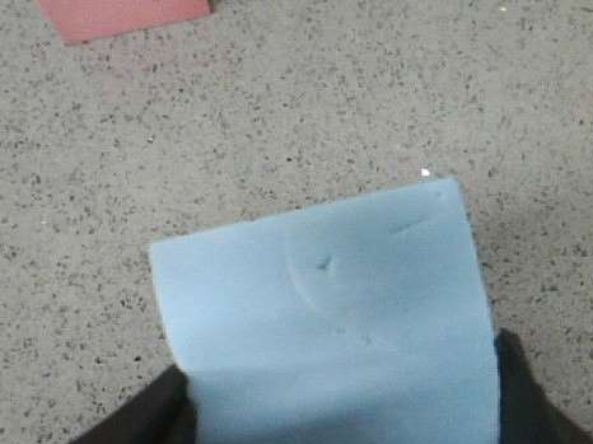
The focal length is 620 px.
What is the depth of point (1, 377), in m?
0.226
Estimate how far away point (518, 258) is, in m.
0.242
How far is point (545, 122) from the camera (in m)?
0.257
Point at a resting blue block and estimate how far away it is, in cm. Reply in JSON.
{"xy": [328, 330], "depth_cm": 10.8}
